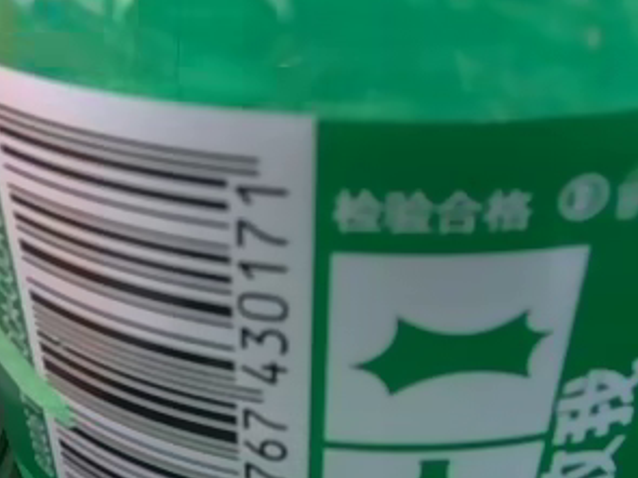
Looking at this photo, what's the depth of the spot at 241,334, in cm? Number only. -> 5.2
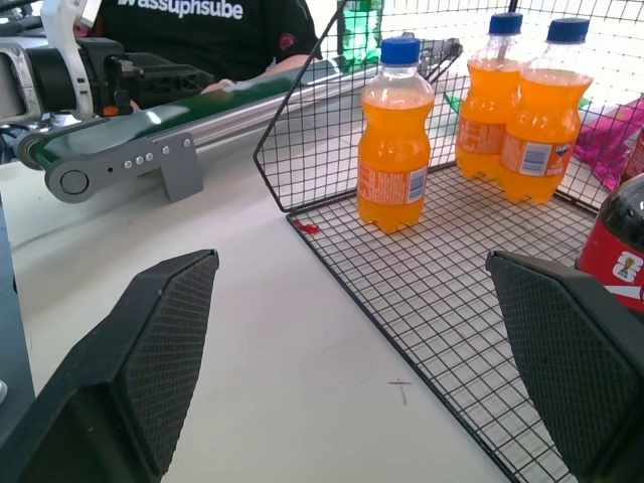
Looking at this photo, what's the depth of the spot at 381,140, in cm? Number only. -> 31.8
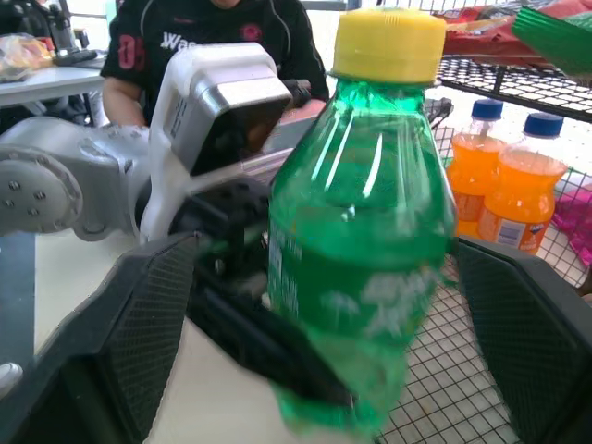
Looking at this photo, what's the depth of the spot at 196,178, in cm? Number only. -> 15.8
